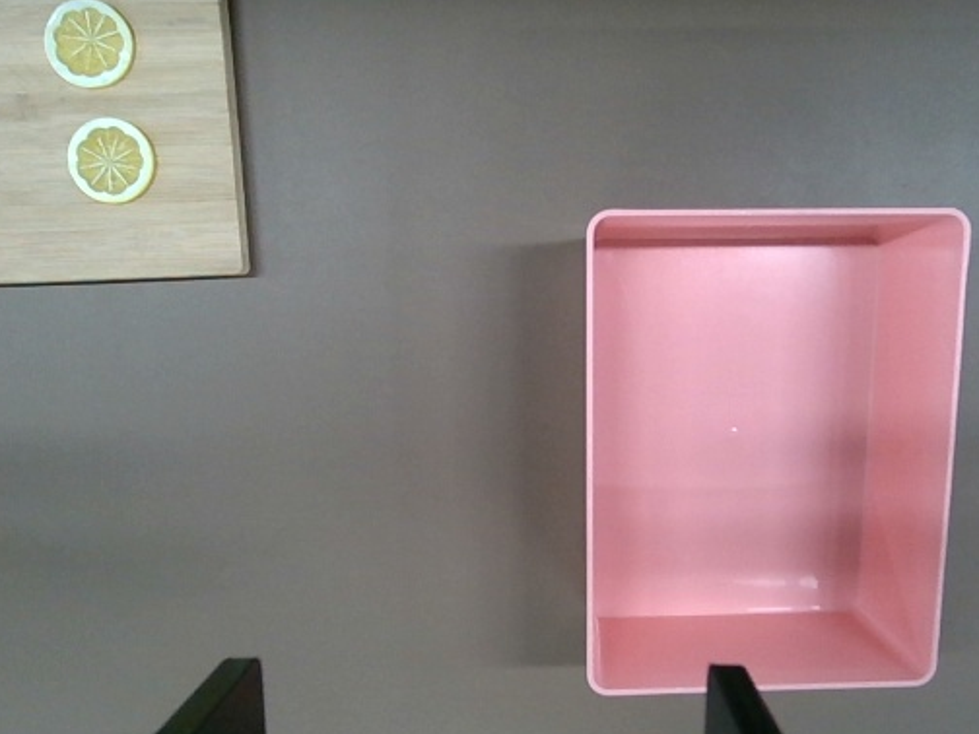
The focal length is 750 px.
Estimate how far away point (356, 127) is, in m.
0.547
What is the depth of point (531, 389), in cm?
57.9
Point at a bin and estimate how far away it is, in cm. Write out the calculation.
Pixel: (904, 441)
Edge pixels: (587, 452), (952, 452)
Span in the image = 952 - 587 = 365 px
Physical span ≈ 25.6 cm
Depth = focal length × physical span / span in the image = 750 × 25.6 / 365 = 52.6 cm
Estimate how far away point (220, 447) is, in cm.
57.9
